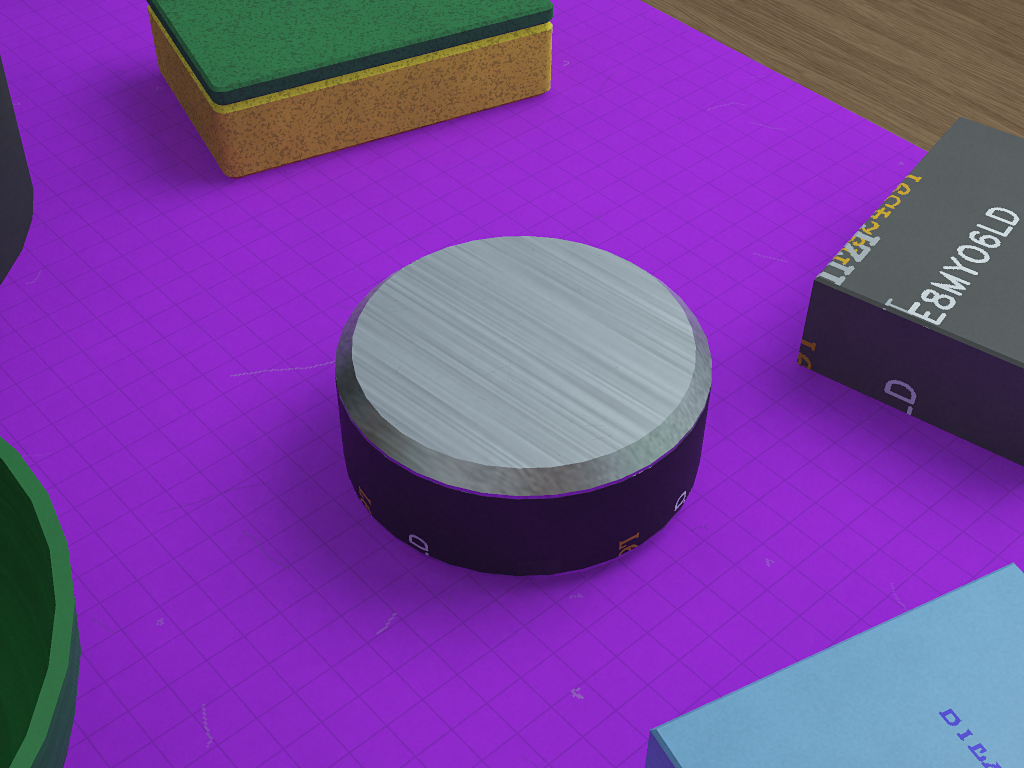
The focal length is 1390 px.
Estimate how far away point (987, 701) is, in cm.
25.5
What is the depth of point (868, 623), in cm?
30.0
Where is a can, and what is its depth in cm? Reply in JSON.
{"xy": [522, 405], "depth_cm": 29.7}
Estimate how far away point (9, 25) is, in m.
0.478
